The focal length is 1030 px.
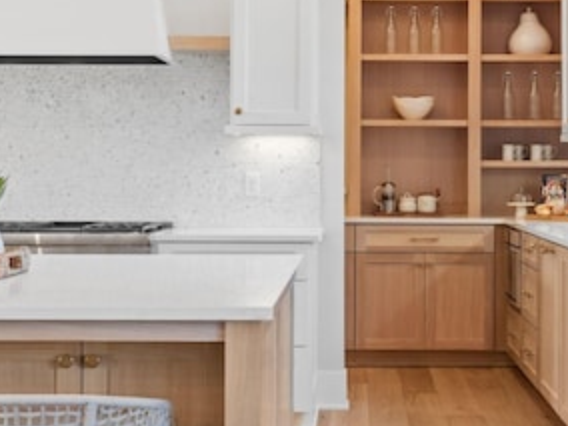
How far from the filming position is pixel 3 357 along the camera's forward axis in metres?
2.48

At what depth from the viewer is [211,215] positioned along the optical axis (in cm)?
501

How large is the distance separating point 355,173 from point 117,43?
2.14 metres

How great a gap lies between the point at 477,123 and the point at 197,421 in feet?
13.2

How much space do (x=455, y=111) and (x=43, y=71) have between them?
2.65m

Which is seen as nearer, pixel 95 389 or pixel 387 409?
pixel 95 389

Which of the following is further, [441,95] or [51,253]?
[441,95]

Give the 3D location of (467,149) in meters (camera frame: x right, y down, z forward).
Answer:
(1.14, -0.40, 6.34)

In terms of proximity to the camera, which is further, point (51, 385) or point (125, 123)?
point (125, 123)

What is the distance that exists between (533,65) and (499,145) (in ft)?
1.78

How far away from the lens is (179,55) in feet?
16.4

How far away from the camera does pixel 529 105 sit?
6320 millimetres

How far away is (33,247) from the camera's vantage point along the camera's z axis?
4.47 metres

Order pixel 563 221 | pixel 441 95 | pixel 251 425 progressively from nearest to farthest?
pixel 251 425, pixel 563 221, pixel 441 95

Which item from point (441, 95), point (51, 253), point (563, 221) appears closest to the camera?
point (51, 253)

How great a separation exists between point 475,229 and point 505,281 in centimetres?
34

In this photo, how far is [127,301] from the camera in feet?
7.38

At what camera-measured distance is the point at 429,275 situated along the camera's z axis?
19.0 feet

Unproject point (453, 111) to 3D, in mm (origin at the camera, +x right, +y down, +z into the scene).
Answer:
(1067, -644, 6445)

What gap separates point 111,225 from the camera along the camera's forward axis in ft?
15.5

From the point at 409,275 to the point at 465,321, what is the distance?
0.41 metres

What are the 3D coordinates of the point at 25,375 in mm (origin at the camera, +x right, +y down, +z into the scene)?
(-609, 381, 2480)

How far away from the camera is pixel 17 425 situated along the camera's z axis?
2.07 m
